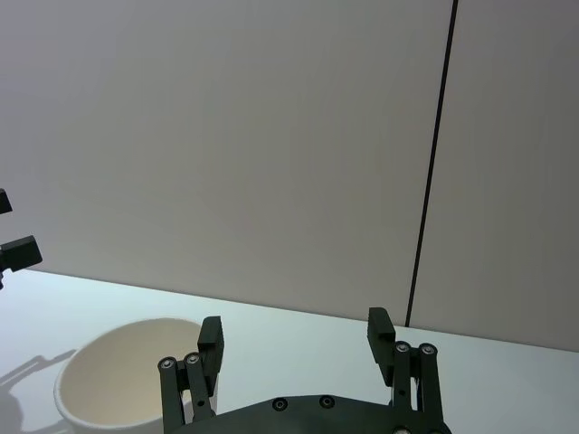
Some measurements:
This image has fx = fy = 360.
Estimate the distance from the camera to pixel (394,285). Answer in centimetres. Answer in JSON. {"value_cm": 40.6}
Tell me the distance from the camera to pixel (183,287). Answer in centimetres. Answer in JSON. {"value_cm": 48.3}
What's the depth to pixel (254,233) in centimetres? Answer in JSON. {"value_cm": 42.8}
Which one's nearer, the pen holder at (123,372) or pixel (166,88)? Answer in JSON. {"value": "pen holder at (123,372)"}
Looking from the camera, how much further away is pixel (99,90) than pixel (500,151) in centimetres? Answer in JSON. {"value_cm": 8.4}
Camera-to-pixel (14,268) range in centimetres? Answer in JSON. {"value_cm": 23.0}
Find the real distance, not the image one, between pixel (99,90) and the pen holder at (123,372). Answer in centimetres. Answer in JSON. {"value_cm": 32.2}
If I drew a straight line from pixel (183,287) to pixel (254,233), how long would it be in centimetres? Answer in JSON. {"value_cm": 13.9}
